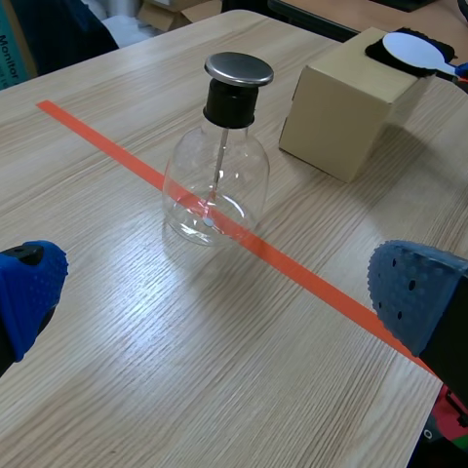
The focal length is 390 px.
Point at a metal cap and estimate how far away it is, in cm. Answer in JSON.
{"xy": [242, 70], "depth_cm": 26.3}
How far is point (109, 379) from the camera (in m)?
0.27
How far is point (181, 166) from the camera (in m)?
0.32
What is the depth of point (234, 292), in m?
0.33
